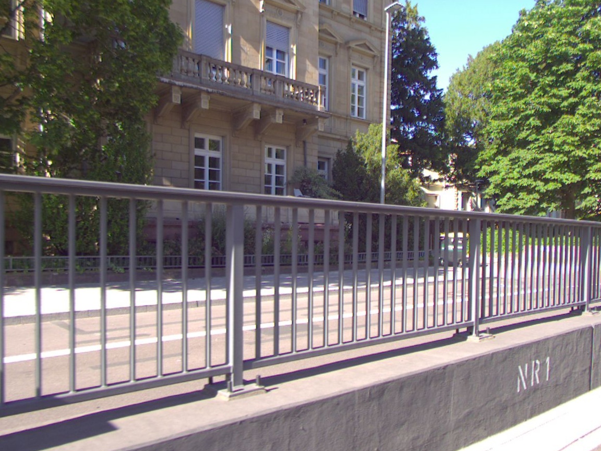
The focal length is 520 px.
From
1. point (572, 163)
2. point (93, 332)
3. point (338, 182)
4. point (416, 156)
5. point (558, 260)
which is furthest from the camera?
point (416, 156)

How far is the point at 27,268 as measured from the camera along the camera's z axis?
10.7 m

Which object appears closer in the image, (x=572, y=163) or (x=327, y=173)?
(x=327, y=173)

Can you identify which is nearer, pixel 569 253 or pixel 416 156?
pixel 569 253

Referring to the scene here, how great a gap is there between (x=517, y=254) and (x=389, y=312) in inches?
178

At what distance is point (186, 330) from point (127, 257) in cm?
648

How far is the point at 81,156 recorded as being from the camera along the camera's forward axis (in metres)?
12.1

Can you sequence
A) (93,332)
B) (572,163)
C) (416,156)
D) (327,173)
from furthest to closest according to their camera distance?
(416,156) > (572,163) > (327,173) > (93,332)

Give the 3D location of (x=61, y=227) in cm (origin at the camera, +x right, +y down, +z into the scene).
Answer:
(-533, 5, 1137)

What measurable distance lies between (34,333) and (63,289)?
3369 millimetres

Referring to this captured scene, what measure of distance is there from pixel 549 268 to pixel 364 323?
133 inches

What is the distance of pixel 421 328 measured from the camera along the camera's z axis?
7.69 meters

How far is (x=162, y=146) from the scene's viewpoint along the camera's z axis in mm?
16068

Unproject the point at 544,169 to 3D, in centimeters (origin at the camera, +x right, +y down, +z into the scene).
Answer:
(1171, -256, 2545)

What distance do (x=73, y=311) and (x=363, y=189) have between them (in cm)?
1366

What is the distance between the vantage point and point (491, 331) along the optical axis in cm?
761

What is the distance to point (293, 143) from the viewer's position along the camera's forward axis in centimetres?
1955

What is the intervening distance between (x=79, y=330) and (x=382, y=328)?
4.30 metres

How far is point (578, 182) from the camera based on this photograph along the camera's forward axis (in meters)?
26.7

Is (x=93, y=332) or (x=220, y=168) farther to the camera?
(x=220, y=168)

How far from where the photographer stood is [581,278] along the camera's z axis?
5.68m

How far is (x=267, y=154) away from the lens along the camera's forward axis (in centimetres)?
2119

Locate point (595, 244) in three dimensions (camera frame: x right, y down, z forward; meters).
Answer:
(3.29, 0.21, 5.90)
